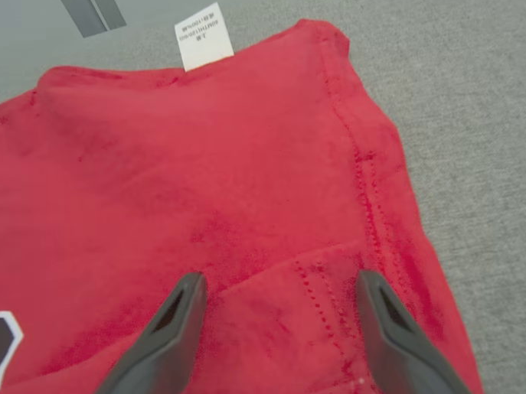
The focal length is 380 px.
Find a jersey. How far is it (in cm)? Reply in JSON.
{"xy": [158, 170], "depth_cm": 14.5}
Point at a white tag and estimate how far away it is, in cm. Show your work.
Location: (204, 37)
Endpoints: (178, 44), (226, 28)
Span in pixels = √((226 − 178)² + (44 − 28)²) = 51 px
Actual span ≈ 2.6 cm
Distance from the camera = focal length × actual span / span in pixels = 380 × 2.6 / 51 = 19.4 cm
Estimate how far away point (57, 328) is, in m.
0.127
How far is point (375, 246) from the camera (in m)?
0.119
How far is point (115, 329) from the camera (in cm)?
12.1
